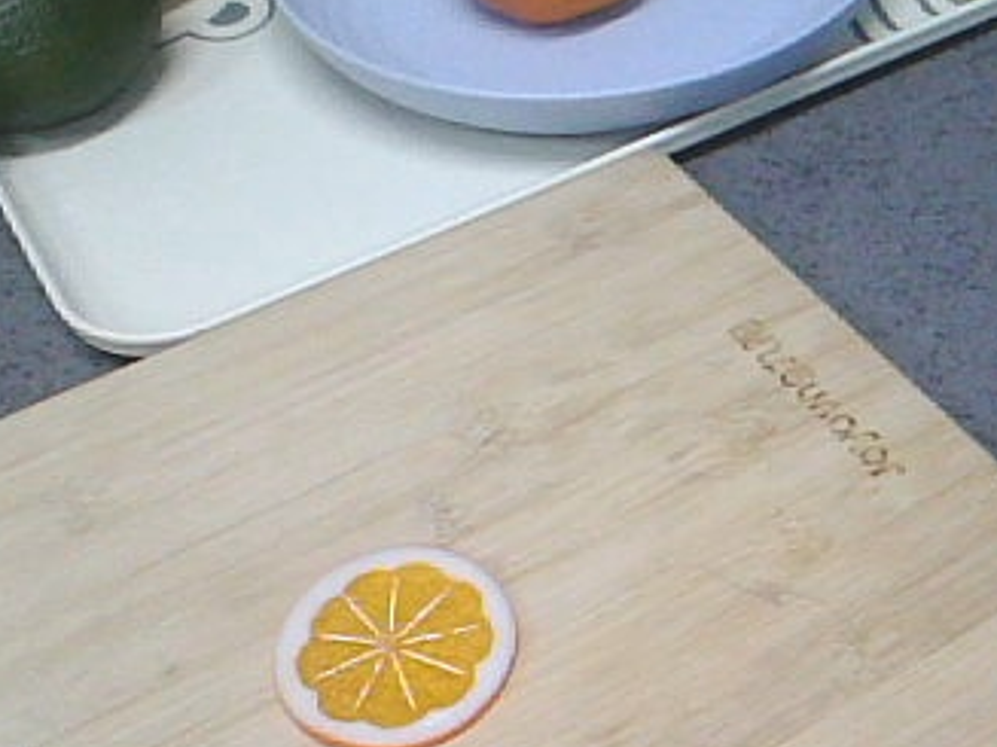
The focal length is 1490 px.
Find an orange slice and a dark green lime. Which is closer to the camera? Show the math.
Orange slice: pixel (394, 650), depth ≈ 35.5 cm
Dark green lime: pixel (35, 19), depth ≈ 48.0 cm
Comparison: 35.5 < 48.0
Closer to the camera: orange slice
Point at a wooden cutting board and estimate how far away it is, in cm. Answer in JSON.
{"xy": [815, 638], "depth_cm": 35.6}
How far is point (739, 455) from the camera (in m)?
0.393
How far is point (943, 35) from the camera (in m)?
0.522
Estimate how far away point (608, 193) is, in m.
0.466
